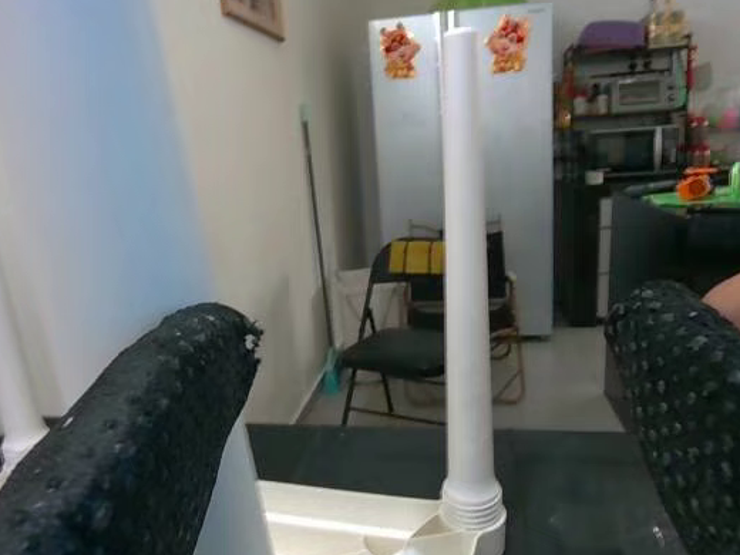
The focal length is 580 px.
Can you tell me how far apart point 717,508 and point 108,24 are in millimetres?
110

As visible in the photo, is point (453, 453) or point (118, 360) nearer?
point (118, 360)

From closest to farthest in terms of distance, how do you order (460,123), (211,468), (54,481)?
(54,481) < (211,468) < (460,123)

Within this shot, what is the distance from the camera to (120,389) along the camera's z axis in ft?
0.22

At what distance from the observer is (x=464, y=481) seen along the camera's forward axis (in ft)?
1.65

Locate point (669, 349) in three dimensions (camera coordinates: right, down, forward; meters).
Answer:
(0.042, 0.010, 0.081)

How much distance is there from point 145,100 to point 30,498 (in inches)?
2.55

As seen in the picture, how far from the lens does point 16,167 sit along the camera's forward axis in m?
0.09

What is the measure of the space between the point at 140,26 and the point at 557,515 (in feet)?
1.85

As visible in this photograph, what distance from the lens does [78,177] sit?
0.303 ft

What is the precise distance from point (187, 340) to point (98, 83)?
0.04 meters

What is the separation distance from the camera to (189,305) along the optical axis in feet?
0.33

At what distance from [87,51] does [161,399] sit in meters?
0.06

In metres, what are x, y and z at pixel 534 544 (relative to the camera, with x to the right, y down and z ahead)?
(0.146, 0.238, 0.511)

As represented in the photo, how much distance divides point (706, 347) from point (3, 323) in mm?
668

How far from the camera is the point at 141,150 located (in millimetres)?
95

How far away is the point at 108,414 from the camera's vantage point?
0.211 ft

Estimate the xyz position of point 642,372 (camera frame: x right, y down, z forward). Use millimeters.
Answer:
(41, 14, 86)

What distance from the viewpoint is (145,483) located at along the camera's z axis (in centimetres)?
6.2

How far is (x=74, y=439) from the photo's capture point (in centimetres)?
6.1

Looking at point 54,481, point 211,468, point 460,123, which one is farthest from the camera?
point 460,123

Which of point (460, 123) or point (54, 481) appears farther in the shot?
point (460, 123)
